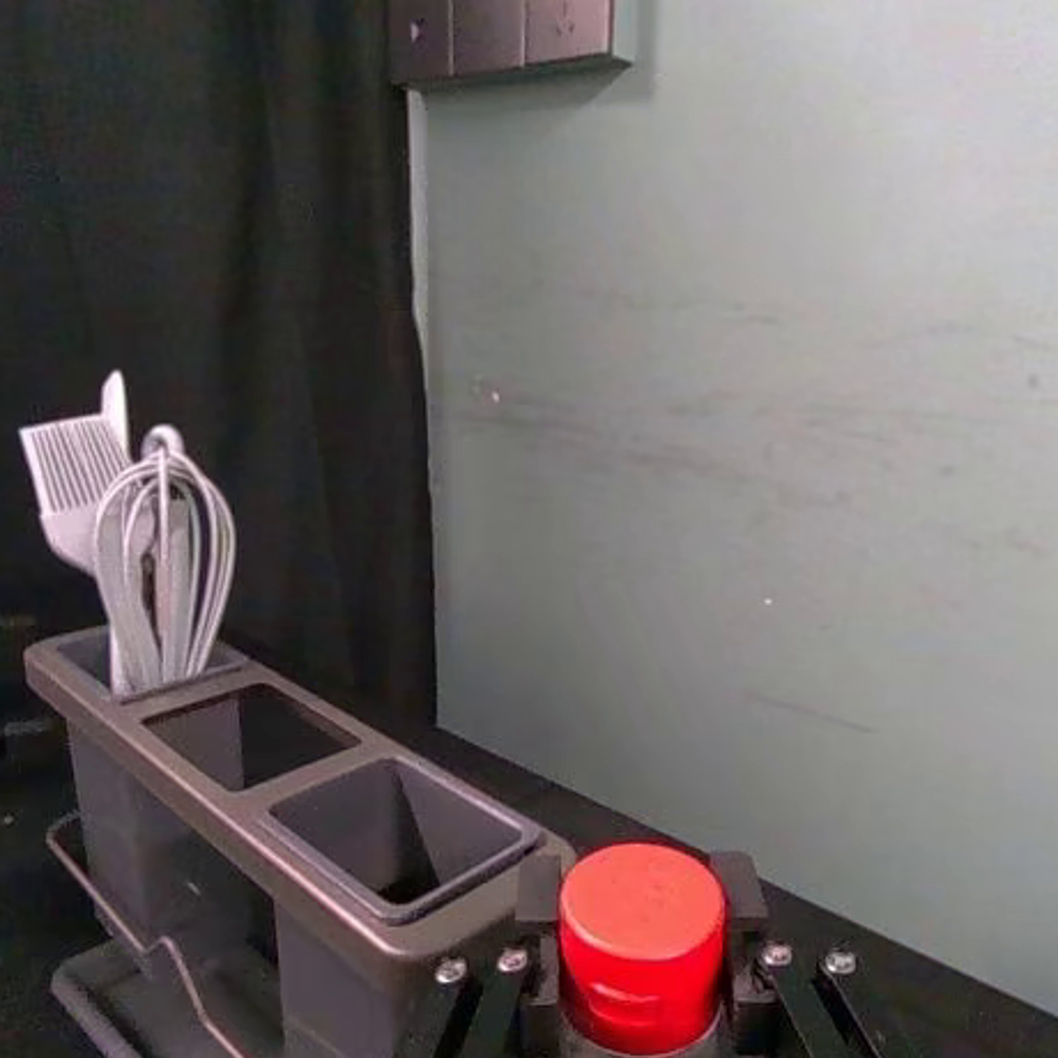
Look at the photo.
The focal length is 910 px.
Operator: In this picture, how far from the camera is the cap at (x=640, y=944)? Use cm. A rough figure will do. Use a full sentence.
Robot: The distance from the camera to the cap at (x=640, y=944) is 13 cm.
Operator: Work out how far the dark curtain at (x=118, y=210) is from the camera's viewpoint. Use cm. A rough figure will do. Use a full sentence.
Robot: Along the camera's viewing axis, the dark curtain at (x=118, y=210) is 79 cm out.
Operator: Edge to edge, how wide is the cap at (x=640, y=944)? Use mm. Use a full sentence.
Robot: The cap at (x=640, y=944) is approximately 24 mm in width.
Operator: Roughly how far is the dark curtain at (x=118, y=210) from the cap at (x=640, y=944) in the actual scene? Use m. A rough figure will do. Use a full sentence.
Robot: The distance separating the dark curtain at (x=118, y=210) and the cap at (x=640, y=944) is roughly 0.86 m.
